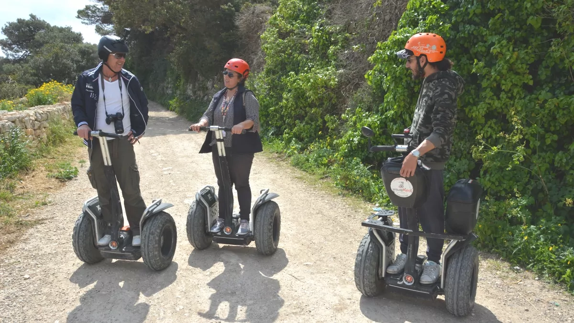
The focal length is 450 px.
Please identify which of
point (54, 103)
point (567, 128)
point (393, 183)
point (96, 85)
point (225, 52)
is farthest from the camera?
point (225, 52)

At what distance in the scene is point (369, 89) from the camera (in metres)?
7.90

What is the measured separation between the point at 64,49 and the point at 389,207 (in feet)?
105

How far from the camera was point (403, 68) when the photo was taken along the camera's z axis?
6.35 m

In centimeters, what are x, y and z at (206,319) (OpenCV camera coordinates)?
(-61, 120, 341)

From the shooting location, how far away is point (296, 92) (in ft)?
34.1

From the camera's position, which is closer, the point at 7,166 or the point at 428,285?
the point at 428,285

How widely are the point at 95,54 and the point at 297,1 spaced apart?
27.1 m

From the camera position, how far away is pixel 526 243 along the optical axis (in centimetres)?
443

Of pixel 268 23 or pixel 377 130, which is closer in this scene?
pixel 377 130

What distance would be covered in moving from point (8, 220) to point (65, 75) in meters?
28.0

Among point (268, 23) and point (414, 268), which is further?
point (268, 23)

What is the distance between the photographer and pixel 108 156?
3.94 meters

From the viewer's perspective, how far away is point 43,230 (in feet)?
17.9

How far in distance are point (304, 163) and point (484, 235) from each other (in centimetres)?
457

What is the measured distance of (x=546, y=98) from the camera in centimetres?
488

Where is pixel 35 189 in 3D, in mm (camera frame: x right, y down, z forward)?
(-4074, 457, 7270)

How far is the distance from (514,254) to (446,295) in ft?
5.25

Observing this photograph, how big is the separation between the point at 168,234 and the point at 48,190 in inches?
159

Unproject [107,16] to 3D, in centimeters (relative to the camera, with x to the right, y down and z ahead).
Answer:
(-1224, -987, 3070)

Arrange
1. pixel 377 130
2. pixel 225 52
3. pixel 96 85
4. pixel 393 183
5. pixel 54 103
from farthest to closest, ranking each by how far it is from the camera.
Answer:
pixel 225 52 → pixel 54 103 → pixel 377 130 → pixel 96 85 → pixel 393 183

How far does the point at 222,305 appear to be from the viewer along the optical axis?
3.62 m

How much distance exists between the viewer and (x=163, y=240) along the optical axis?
433 cm
